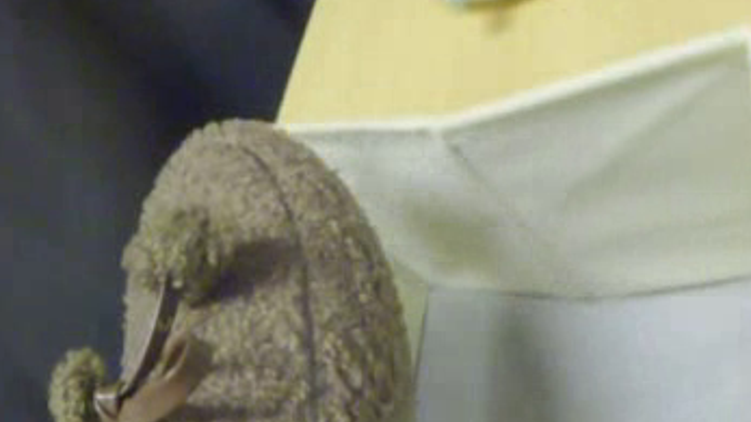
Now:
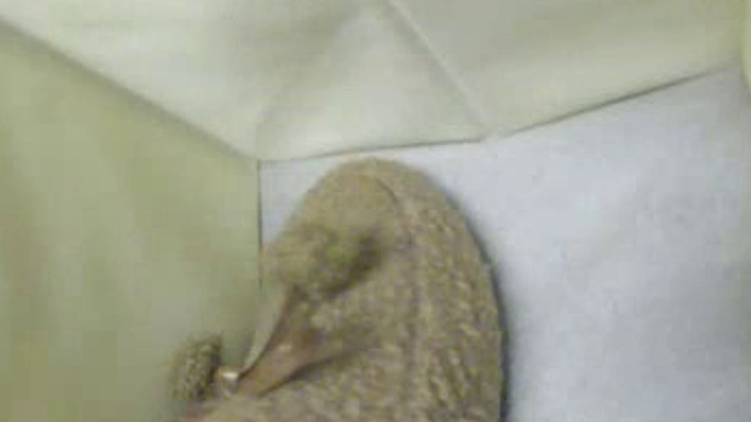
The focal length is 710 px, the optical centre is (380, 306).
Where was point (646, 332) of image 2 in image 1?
out of view
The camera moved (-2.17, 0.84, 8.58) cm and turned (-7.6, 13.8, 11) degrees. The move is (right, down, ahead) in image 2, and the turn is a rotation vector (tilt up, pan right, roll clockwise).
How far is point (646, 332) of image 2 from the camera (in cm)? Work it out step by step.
In image 1: out of view, so can't triangulate
Depth ≈ 20.0 cm
